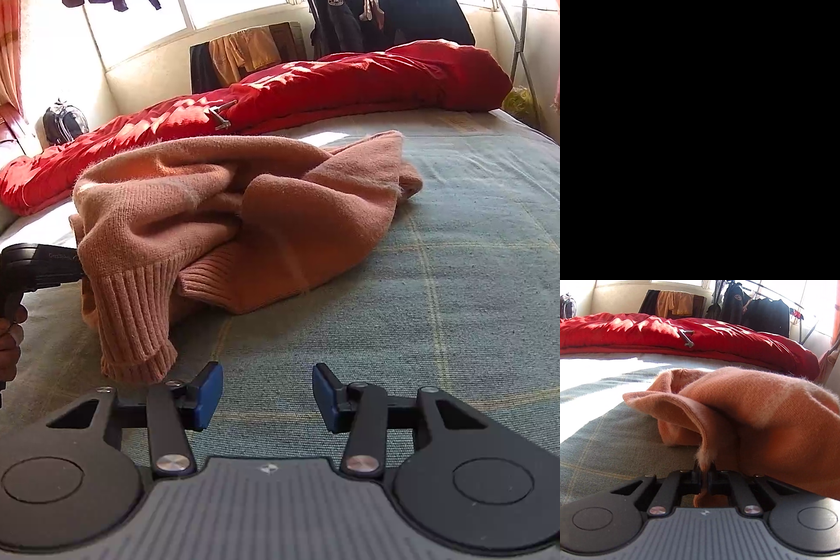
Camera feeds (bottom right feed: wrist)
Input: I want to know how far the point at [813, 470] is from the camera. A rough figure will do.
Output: 9 cm.
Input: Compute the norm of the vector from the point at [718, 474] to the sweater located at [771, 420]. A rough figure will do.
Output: 5 cm.
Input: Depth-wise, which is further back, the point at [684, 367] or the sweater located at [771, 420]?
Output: The point at [684, 367].
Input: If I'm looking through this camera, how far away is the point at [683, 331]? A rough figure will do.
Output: 59 cm.
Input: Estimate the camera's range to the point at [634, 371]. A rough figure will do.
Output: 39 cm.
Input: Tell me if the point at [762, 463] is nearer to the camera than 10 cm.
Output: No.
